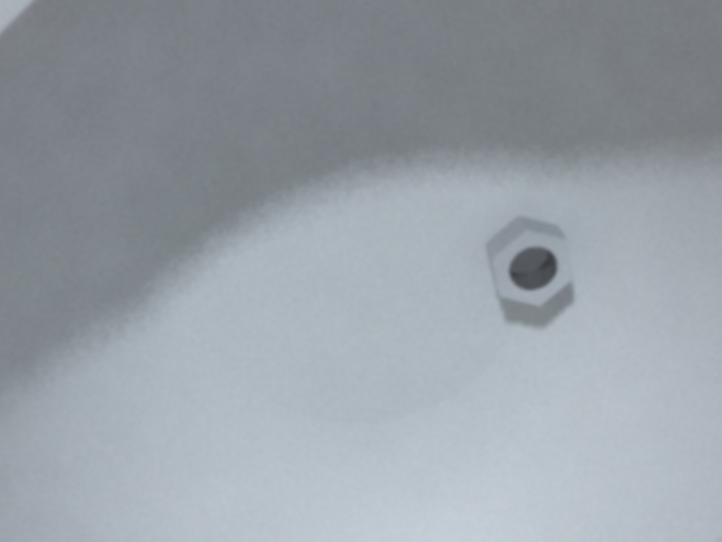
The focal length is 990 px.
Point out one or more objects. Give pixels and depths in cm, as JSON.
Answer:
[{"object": "nut", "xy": [540, 278], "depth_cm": 17.5}]

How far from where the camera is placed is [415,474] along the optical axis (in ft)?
0.637

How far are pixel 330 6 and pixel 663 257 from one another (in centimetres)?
7.0

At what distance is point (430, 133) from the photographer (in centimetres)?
16.7

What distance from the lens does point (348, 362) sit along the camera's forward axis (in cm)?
18.4

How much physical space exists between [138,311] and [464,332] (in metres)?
0.060

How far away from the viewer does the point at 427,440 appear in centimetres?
19.2

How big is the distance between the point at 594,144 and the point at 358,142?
0.038m

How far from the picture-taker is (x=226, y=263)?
0.174 meters

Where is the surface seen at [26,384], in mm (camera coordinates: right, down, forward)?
(-57, 19, 163)

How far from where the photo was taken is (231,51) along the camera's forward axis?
0.500 feet

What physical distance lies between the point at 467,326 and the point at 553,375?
0.019m

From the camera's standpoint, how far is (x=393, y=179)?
0.558 ft

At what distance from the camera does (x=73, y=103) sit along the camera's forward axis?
0.473 ft

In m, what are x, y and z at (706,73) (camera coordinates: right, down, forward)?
(0.049, -0.028, 0.145)
